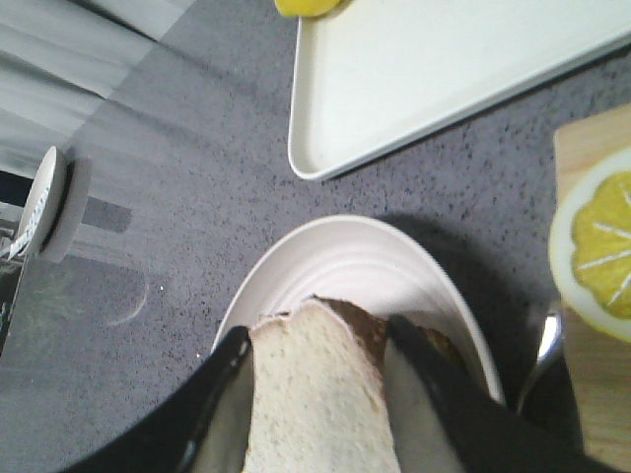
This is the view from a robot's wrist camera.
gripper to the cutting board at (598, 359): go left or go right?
right
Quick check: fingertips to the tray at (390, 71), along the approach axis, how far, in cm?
18.5 cm
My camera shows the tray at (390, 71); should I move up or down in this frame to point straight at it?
up
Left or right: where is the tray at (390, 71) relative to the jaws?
right
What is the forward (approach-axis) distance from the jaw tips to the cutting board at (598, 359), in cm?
1.8 cm
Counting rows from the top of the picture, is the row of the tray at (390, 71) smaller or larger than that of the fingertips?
smaller
